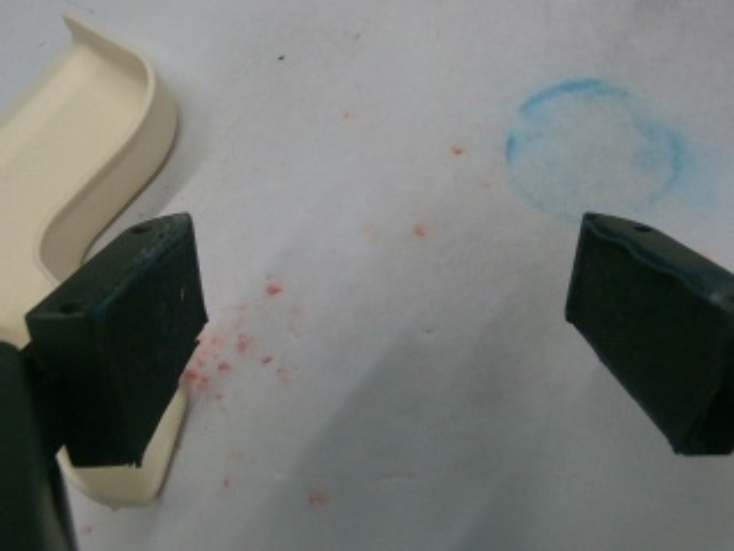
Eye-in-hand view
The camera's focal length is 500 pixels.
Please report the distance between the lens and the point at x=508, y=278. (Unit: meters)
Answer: 0.131 meters.
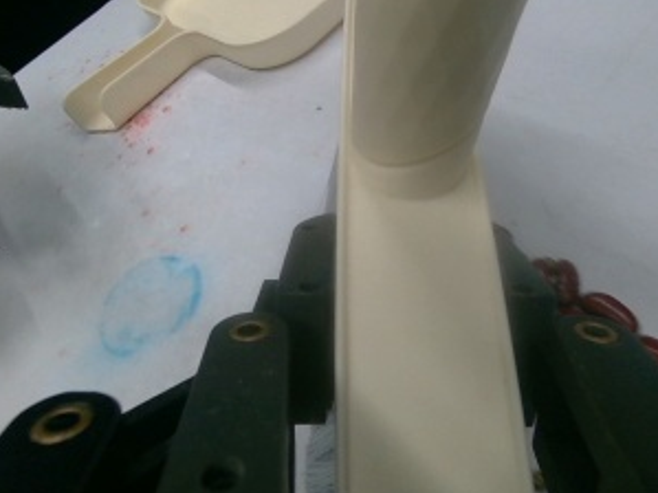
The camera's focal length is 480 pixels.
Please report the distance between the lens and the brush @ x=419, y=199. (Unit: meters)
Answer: 0.091 meters.
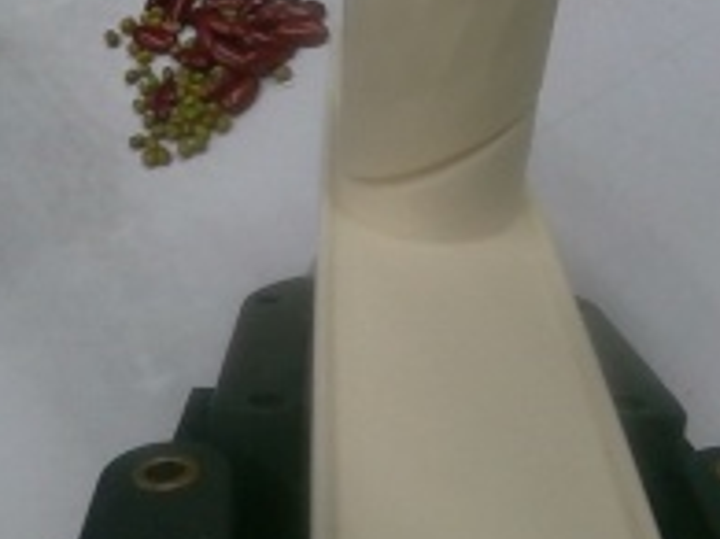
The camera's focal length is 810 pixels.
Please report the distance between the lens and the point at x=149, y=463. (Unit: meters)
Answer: 0.073 meters.
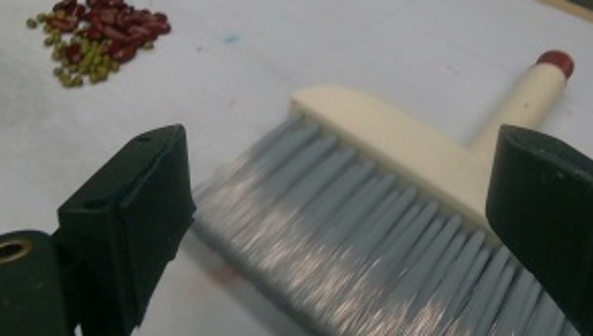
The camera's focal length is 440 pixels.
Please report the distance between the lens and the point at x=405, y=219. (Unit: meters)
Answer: 0.170 meters.
